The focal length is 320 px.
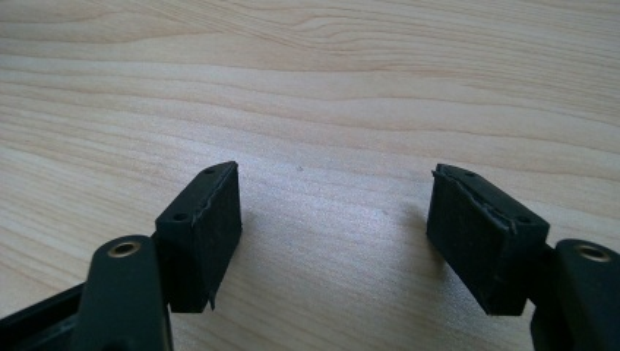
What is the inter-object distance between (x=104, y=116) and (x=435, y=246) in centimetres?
13.7

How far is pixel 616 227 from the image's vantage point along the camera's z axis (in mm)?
112

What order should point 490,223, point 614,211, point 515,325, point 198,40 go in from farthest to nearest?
point 198,40 > point 614,211 > point 515,325 > point 490,223

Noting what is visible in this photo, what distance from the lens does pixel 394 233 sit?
0.360 ft

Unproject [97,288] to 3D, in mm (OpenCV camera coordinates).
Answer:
(-35, 19, 53)

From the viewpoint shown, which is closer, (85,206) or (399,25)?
(85,206)

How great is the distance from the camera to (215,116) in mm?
131

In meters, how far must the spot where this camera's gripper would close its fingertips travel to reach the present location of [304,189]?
0.01

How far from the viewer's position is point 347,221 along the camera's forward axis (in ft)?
0.37

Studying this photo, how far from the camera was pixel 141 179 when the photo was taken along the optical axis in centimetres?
11.8

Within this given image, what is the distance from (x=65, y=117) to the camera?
0.427 feet

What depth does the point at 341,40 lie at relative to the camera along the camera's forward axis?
0.15 meters

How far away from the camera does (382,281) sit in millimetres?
102

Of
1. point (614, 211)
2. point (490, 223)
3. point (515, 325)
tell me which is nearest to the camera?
point (490, 223)

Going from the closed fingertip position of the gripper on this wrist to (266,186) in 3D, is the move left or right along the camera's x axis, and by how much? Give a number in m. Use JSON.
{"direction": "left", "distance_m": 0.024}

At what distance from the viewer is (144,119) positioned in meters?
0.13

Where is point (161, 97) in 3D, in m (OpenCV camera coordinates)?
(-0.063, -0.033, 0.136)

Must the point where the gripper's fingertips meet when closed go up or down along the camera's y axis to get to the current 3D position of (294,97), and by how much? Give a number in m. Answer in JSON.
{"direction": "up", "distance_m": 0.040}

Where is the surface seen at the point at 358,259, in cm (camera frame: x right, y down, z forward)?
(1.6, 2.8, 10.5)

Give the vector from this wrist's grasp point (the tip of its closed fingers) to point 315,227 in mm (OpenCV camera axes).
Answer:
(-7, 12, -2)

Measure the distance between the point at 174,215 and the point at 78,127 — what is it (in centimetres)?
9.3

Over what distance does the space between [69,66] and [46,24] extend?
35 mm

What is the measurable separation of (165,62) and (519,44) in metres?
0.17

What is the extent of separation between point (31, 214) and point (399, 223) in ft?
0.42

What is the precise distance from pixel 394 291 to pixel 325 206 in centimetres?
3.6

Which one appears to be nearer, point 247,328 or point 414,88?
point 247,328

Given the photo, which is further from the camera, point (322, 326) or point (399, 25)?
point (399, 25)
